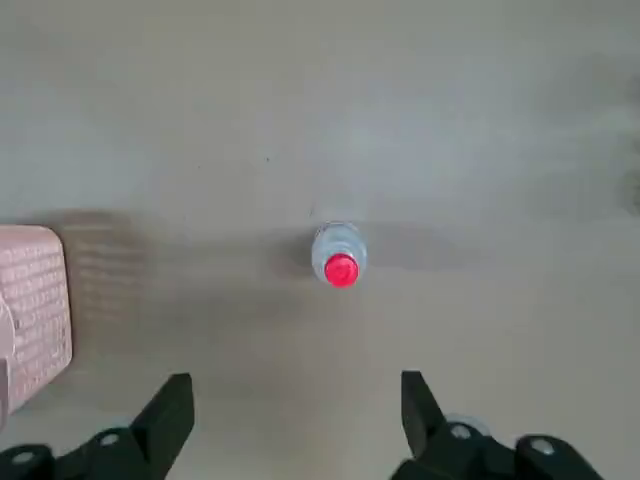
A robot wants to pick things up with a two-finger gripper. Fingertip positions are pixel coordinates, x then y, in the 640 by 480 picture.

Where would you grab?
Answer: [[339, 299], [341, 228]]

